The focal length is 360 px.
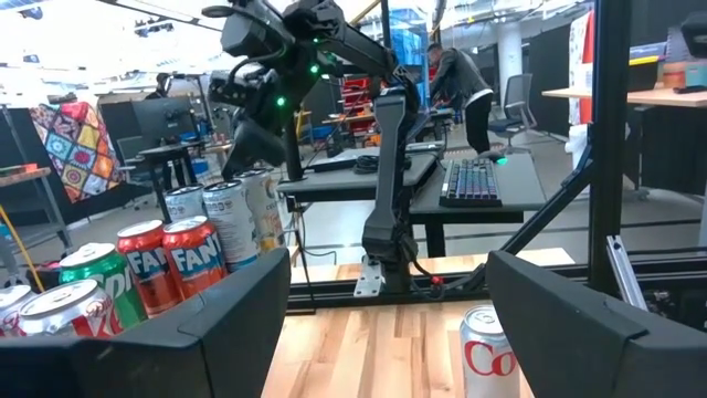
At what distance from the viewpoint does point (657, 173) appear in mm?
2882

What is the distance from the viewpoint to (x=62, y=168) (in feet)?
14.597

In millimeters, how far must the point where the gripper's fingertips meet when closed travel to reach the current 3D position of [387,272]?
593

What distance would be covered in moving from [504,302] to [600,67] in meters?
0.568

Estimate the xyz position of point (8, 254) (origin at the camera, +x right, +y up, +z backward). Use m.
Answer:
(-3.122, -0.471, -3.175)

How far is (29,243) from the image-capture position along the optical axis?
353.6cm

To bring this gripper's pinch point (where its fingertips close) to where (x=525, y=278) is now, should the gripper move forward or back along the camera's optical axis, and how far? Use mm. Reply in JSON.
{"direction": "back", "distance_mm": 24}

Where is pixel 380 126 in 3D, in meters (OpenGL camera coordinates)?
(0.043, 0.138, -0.654)

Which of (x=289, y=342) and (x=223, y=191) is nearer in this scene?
(x=223, y=191)

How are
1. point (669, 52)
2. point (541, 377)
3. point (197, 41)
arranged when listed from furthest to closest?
point (197, 41) → point (669, 52) → point (541, 377)

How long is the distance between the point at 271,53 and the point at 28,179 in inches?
170.45

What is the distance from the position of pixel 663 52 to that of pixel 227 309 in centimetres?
305.9

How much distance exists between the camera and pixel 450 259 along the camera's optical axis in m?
0.811

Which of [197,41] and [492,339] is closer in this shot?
[492,339]

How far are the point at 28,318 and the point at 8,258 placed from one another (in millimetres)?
4084

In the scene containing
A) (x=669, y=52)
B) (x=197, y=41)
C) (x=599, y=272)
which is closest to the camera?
(x=599, y=272)

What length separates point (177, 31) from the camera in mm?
4568

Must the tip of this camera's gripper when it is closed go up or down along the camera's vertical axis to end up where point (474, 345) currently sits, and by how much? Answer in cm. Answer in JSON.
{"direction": "down", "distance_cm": 14.3}

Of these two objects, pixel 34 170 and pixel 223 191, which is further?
pixel 34 170

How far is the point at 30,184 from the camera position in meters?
3.502

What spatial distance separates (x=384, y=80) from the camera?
620 millimetres

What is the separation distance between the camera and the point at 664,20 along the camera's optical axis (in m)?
2.526

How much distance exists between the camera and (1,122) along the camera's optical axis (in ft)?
12.688

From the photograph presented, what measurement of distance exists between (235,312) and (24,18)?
577.9 centimetres

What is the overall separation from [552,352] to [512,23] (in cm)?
547.0

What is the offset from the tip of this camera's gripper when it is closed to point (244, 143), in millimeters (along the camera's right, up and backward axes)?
(-138, 86, -297)

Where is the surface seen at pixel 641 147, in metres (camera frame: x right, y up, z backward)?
(2.418, 0.464, -3.007)
